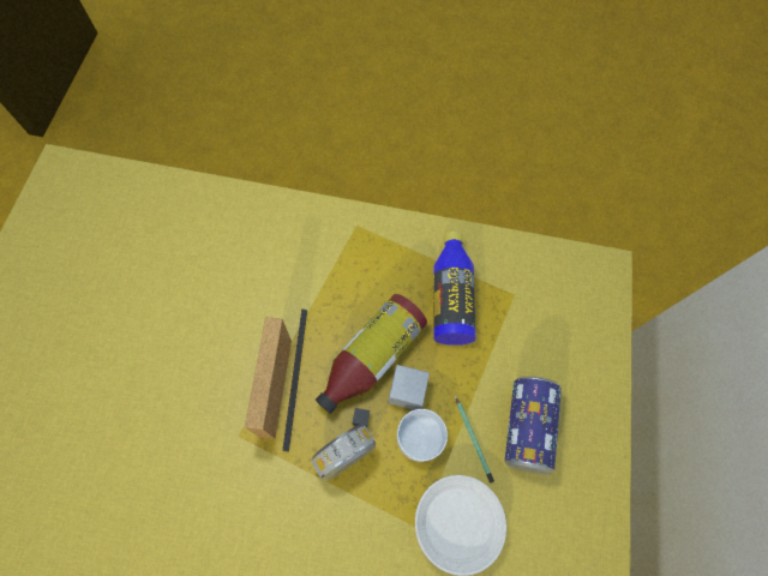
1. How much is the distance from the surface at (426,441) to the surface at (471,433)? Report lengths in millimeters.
65 millimeters
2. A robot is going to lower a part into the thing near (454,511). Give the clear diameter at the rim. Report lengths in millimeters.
114 millimeters
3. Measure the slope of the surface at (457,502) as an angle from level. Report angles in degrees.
0 degrees
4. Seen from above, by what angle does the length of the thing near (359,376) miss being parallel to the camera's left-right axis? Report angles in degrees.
50 degrees
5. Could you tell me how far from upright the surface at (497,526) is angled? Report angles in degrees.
33 degrees
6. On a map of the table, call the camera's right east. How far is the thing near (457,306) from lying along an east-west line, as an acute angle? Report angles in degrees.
88 degrees
